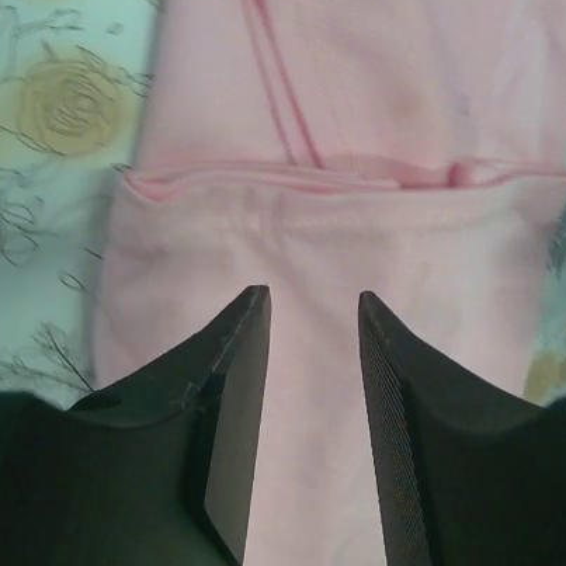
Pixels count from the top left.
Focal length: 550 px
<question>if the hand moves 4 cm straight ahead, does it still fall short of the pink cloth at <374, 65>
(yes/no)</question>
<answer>Yes</answer>
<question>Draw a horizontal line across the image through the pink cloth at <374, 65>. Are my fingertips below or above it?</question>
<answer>Below</answer>
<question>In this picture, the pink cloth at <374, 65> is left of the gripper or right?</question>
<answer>right</answer>
